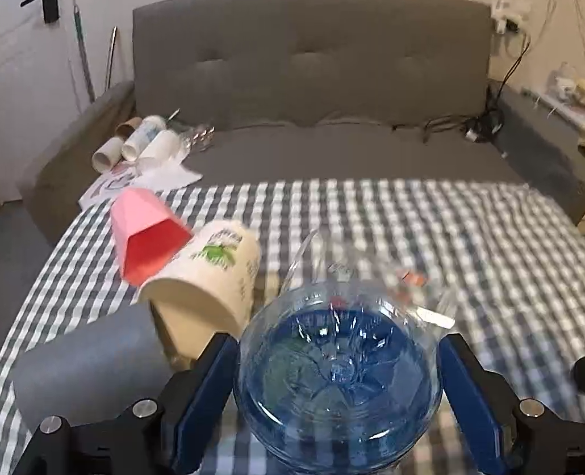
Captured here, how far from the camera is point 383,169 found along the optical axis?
810 millimetres

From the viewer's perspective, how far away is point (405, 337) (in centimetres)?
10.6

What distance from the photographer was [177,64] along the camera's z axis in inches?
38.28

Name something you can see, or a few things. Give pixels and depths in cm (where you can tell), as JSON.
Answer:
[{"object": "checked tablecloth", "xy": [464, 257], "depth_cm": 28.0}, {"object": "grey block", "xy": [89, 371], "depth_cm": 14.5}, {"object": "blue transparent plastic cup", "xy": [339, 388]}, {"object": "pink cup", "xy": [146, 235], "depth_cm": 24.1}]

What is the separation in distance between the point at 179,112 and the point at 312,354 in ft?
3.609

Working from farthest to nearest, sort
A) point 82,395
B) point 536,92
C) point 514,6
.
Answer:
1. point 536,92
2. point 514,6
3. point 82,395

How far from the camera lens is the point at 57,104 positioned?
1.156m

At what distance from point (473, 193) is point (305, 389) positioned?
33.8cm

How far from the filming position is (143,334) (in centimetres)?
15.8

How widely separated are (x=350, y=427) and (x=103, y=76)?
142.2 centimetres

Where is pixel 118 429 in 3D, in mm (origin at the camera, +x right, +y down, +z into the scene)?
(-43, 44, 67)

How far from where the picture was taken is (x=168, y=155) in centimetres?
89.9

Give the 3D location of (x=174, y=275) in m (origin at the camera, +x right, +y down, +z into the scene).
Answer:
(-0.067, 0.021, 0.188)

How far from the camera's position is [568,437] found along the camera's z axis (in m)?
0.053

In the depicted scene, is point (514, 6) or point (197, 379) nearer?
point (197, 379)

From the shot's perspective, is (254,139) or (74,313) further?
(254,139)

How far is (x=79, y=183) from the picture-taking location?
0.817 metres

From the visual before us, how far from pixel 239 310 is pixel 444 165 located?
78.6 centimetres
